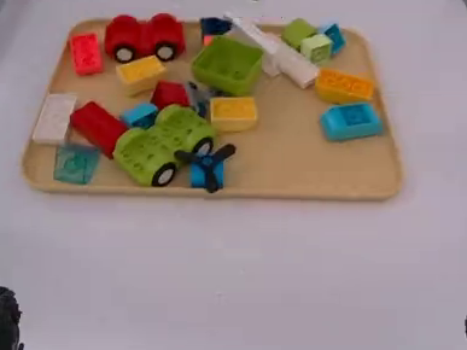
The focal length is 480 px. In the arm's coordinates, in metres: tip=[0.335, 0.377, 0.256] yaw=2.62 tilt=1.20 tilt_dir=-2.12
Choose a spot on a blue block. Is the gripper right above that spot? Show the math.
Blue block: at (351, 121)
Spot straight below the gripper: below the image
Offset right in the image ~ 0.130 m
Offset up in the image ~ 0.317 m
Image right, in the arm's axes = (cos(yaw), sin(yaw)) = (cos(2.62), sin(2.62)) = (-0.867, 0.498)
Image up, in the arm's axes = (-sin(yaw), cos(yaw)) = (-0.498, -0.867)
Move = offset right * image right + offset up * image up = 0.130 * (-0.867, 0.498) + 0.317 * (-0.498, -0.867) = (-0.271, -0.210) m
Target = tip + move = (0.335, 0.377) + (-0.271, -0.210) = (0.064, 0.167) m
Length of the move = sqrt((-0.271)**2 + (-0.210)**2) = 0.343 m
Lined up (within 0.02 m)? 0.343 >= 0.02, so no
